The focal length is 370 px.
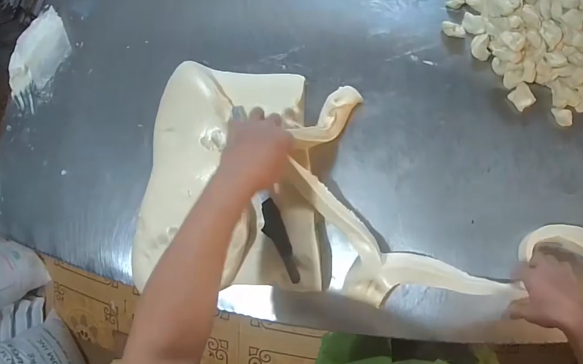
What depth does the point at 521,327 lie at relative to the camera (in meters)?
0.497

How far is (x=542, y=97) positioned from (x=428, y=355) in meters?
0.544

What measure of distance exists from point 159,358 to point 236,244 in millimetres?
277

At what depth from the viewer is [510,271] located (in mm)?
527

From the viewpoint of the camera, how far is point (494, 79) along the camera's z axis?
0.575 metres

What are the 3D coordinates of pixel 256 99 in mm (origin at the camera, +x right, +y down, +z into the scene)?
(-64, -139, 623)

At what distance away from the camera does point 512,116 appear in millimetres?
562

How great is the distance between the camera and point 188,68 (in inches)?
24.54

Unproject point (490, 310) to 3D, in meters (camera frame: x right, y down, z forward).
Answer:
(0.317, 0.216, 0.518)

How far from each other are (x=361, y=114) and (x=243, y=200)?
279mm

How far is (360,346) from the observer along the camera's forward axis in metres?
0.666

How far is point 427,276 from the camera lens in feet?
1.760

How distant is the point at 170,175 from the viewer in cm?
59.8

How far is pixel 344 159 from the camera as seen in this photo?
0.611 metres

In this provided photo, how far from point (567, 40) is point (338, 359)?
73.5cm

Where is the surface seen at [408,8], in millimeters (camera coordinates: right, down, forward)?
(206, -333, 624)

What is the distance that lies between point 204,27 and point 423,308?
67.3 cm
